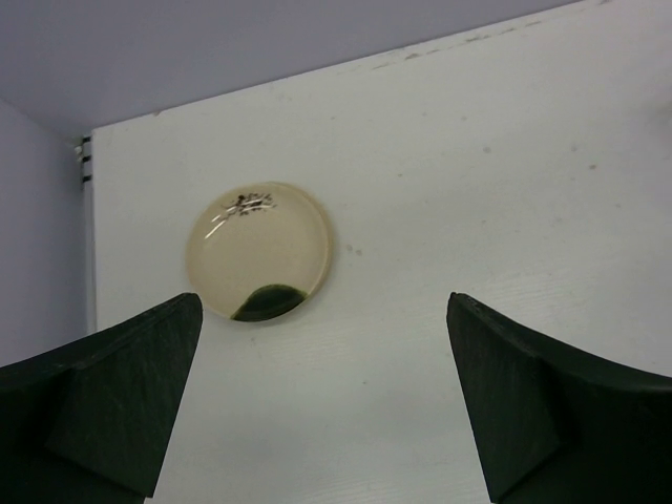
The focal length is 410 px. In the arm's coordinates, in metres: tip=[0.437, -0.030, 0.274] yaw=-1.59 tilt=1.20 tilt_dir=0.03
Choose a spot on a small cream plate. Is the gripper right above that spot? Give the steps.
Small cream plate: pixel (259, 242)
Where the gripper would land: (369, 358)
Offset right in the picture ≈ -0.111 m
Offset up in the picture ≈ 0.119 m
Picture right, in the arm's axes = (cos(yaw), sin(yaw)) = (cos(-1.59), sin(-1.59)) = (-0.019, -1.000)
Picture up, in the arm's axes = (-sin(yaw), cos(yaw)) = (1.000, -0.019)
Move = offset right × picture right + offset up × picture up = -0.111 × (-0.019, -1.000) + 0.119 × (1.000, -0.019) = (0.121, 0.109) m
New position = tip + move = (0.437, -0.030) + (0.121, 0.109) = (0.558, 0.079) m
Length of the move = √(0.121² + 0.109²) = 0.163 m
Lined up (within 0.02 m)? 0.163 ≥ 0.02, so no
